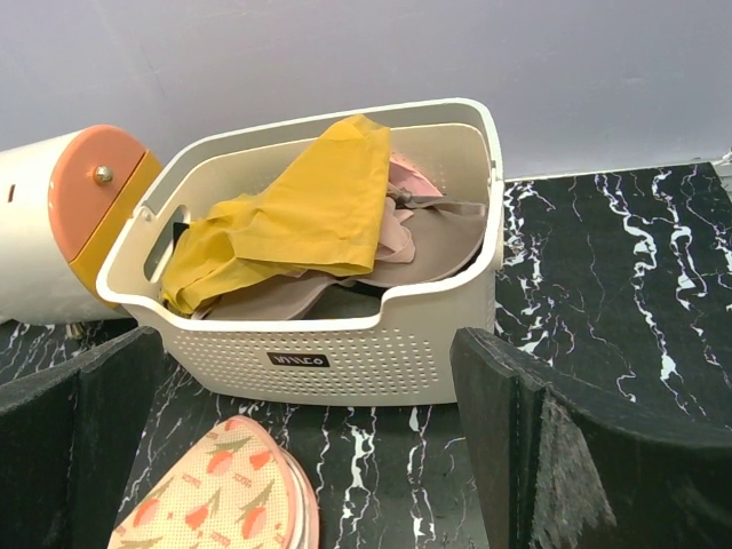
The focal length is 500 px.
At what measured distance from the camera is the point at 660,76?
0.601 metres

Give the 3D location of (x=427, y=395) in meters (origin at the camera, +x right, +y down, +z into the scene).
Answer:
(0.058, 0.115, 0.477)

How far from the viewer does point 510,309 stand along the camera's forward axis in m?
0.558

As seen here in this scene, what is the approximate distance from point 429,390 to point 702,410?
23.2 centimetres

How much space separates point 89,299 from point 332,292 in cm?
29.1

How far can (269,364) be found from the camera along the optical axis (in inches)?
18.26

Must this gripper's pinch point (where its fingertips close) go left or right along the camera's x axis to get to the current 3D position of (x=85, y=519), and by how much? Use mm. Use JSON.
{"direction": "left", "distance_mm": 39}

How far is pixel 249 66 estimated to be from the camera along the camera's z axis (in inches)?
26.15

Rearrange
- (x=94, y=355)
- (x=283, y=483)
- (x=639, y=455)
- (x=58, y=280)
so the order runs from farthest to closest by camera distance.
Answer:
1. (x=58, y=280)
2. (x=283, y=483)
3. (x=94, y=355)
4. (x=639, y=455)

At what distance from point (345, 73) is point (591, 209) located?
35.8 cm

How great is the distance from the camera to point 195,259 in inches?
19.90

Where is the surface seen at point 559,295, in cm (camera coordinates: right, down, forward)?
(21.1, 2.3, 55.6)

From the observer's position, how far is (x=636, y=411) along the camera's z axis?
0.086m

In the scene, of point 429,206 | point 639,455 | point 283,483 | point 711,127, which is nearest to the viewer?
point 639,455

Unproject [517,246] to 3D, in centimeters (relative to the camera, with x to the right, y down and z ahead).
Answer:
(18.4, -3.4, 62.0)

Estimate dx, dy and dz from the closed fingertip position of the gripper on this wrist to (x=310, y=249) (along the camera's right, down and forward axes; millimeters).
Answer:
(-31, -40, 289)

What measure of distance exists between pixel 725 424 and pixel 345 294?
34.5 centimetres

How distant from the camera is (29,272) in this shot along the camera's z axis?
0.531 metres

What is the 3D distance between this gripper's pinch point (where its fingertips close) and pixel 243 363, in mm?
347

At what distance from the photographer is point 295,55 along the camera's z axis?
645 mm

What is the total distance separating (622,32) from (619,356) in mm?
361

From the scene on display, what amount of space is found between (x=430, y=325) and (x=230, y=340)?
0.182 meters

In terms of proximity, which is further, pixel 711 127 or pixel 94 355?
pixel 711 127

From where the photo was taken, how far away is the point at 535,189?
0.682 meters

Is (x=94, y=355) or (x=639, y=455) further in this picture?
(x=94, y=355)

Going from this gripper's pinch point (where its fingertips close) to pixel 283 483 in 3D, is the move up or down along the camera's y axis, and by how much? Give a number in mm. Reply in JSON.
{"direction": "down", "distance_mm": 171}
